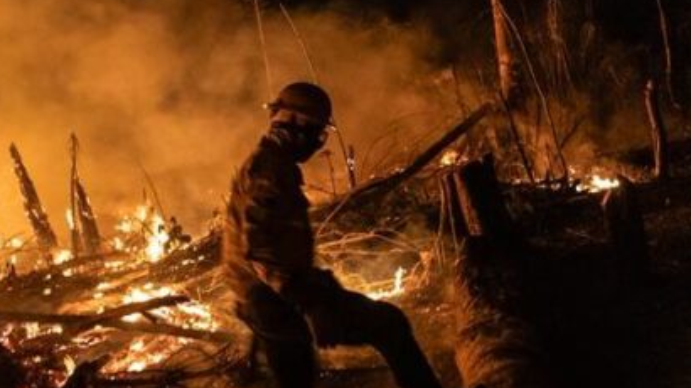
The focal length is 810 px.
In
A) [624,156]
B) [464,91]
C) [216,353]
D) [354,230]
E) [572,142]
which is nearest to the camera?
[216,353]

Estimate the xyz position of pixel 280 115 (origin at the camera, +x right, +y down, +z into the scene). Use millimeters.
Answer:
(-306, -373, 3897)

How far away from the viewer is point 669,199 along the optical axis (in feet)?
24.9

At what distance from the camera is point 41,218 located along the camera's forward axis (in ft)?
36.4

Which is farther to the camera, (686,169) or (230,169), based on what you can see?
(230,169)

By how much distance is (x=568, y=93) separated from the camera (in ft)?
33.6

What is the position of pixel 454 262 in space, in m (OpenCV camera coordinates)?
(0.72, 0.45, 5.32)

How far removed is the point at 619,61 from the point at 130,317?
309 inches

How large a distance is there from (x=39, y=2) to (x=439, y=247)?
1145 centimetres

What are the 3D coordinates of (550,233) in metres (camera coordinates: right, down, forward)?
(1.84, 0.36, 7.20)

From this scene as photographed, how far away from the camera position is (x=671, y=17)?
12699 mm

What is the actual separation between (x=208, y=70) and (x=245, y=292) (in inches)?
445

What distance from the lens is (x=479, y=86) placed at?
1216cm

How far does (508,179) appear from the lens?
889 cm

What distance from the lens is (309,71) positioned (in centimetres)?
1419

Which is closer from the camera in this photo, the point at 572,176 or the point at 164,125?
the point at 572,176

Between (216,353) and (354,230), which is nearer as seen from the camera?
(216,353)

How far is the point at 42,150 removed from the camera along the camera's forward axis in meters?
15.1

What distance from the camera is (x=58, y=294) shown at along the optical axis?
8.09 metres

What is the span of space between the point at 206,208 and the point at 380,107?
339 cm

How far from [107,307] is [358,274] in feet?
7.40

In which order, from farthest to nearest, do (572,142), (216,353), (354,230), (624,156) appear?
1. (572,142)
2. (624,156)
3. (354,230)
4. (216,353)

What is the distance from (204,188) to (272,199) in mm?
10501
